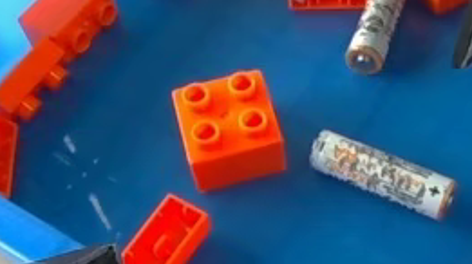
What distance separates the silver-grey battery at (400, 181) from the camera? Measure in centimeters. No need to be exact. 22 cm
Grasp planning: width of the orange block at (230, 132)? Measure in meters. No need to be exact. 0.03 m
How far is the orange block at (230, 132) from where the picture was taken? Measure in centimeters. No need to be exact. 22 cm
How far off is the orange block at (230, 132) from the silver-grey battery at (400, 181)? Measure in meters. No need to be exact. 0.05 m
